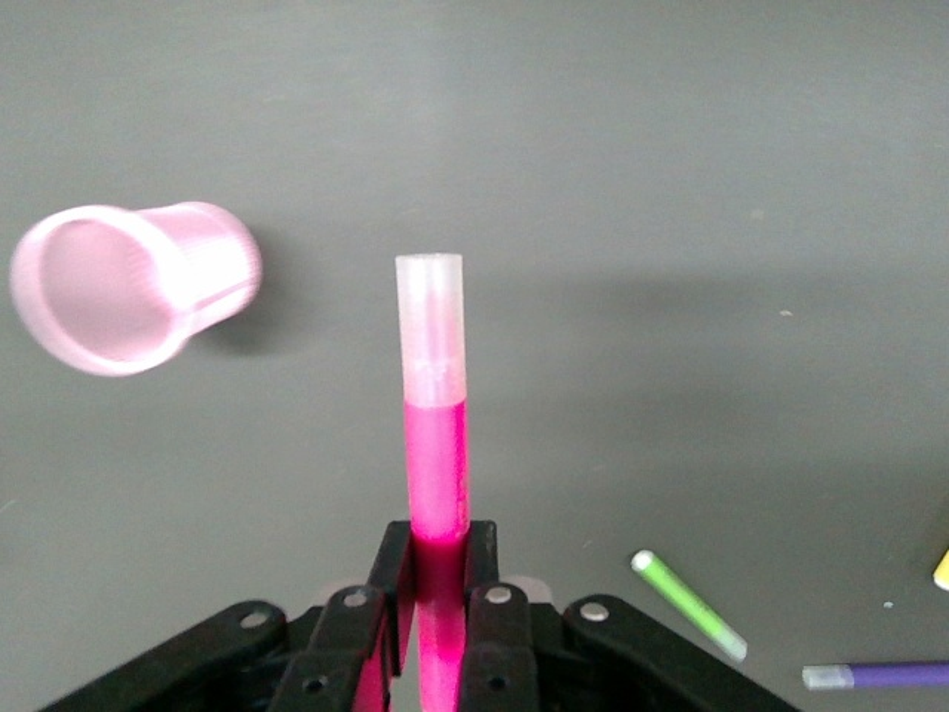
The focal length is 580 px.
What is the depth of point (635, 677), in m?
0.10
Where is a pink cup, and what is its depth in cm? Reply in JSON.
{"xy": [113, 285], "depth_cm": 36.8}
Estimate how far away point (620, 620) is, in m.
0.11
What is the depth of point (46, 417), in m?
0.44
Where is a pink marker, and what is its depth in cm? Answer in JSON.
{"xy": [430, 278], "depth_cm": 13.5}
